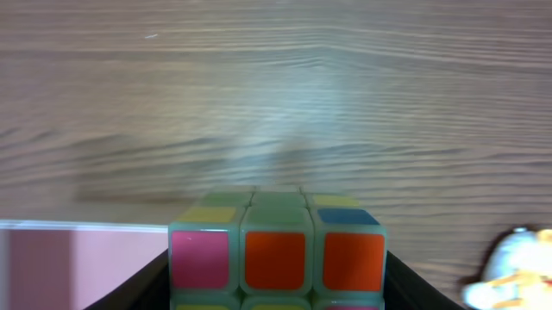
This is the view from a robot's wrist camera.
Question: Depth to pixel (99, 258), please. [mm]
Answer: About 316mm

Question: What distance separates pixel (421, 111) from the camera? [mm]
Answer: About 290mm

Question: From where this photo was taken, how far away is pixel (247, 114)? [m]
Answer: About 0.302m

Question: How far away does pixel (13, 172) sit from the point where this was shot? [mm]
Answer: About 322mm

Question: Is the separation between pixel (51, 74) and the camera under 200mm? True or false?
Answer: False

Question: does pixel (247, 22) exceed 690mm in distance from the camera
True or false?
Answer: False

